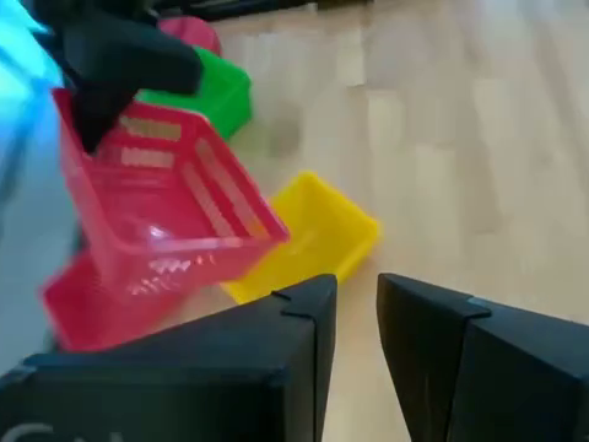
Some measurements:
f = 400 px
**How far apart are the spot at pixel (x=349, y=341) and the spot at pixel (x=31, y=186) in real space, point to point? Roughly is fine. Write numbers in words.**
one hundred eighty centimetres

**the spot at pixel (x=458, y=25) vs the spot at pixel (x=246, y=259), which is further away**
the spot at pixel (x=458, y=25)

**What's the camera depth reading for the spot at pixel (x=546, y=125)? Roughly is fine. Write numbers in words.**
forty-eight centimetres

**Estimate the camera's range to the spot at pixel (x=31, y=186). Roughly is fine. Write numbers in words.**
one hundred seventy-six centimetres

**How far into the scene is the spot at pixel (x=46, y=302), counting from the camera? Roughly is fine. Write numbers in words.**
forty-seven centimetres

